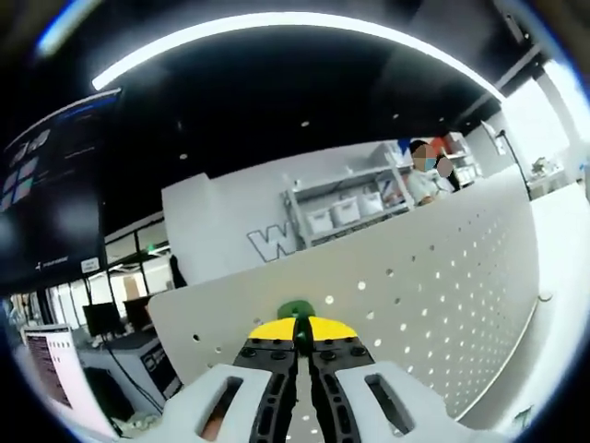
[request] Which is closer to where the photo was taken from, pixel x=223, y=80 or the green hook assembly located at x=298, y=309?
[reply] the green hook assembly located at x=298, y=309
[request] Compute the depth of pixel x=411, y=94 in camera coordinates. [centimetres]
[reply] 215.4 cm
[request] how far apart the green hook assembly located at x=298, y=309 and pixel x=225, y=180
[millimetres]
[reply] 2854 mm
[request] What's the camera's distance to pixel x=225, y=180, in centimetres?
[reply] 266.9 cm
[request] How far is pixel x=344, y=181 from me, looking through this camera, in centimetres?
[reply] 238.3 cm
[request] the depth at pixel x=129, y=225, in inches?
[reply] 106.8 in
